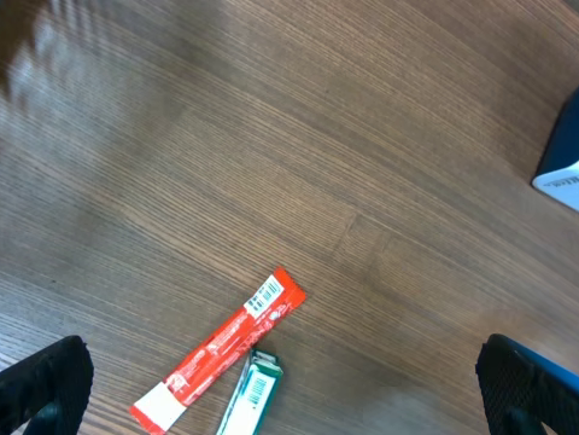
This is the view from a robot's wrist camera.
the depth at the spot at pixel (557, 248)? It's roughly 38.2 cm from the lens.
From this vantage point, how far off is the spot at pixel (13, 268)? The camera is 27.7 cm from the spot at pixel (13, 268).
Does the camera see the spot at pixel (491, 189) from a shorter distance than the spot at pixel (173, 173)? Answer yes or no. no
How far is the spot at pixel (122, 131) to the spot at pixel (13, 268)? Close to 12.6 cm.
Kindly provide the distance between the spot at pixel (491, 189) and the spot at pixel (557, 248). Looks like 9.5 cm.
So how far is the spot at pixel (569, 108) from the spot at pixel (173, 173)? Just about 36.4 cm.
